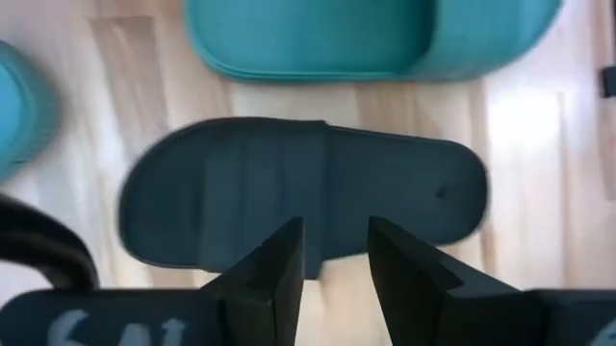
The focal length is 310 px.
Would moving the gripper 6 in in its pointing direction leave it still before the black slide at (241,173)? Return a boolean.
False
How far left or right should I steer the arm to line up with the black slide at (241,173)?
5.0 cm to the left to line up with the black slide at (241,173).
